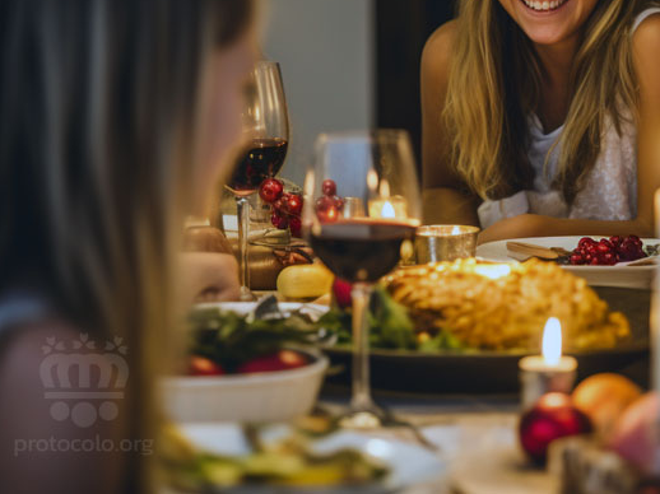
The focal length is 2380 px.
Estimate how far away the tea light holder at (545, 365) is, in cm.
176.6
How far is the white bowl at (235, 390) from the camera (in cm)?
176.2
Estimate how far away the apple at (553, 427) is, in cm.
169.9
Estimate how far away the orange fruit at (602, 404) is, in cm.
173.0
